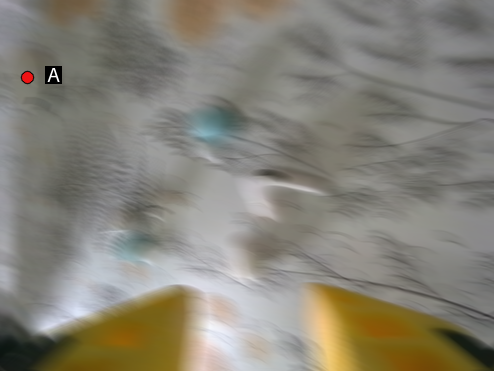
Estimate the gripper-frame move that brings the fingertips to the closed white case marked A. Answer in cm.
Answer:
left 17 centimetres; up 5 centimetres; forward 18 centimetres
